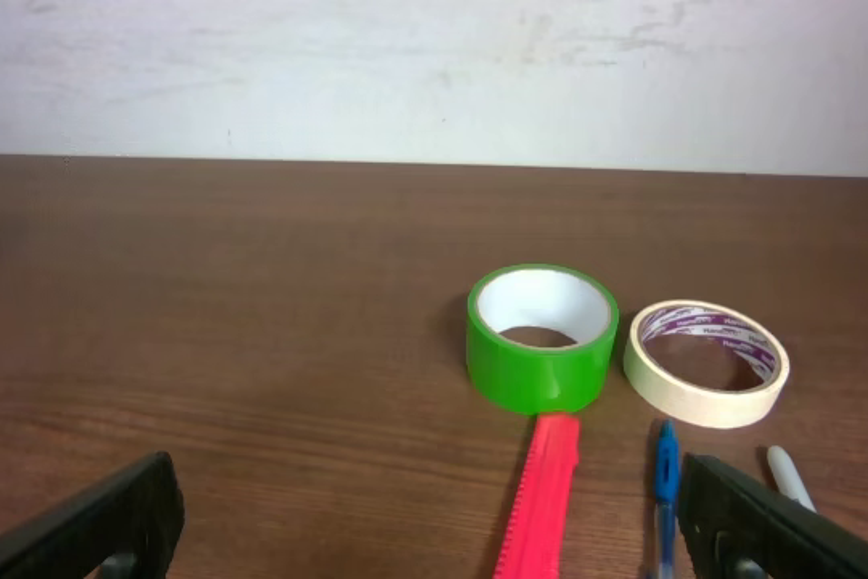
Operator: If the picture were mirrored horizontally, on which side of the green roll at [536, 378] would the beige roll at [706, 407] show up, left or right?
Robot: Left.
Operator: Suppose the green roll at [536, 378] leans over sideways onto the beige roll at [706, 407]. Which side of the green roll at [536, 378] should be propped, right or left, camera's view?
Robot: Right.
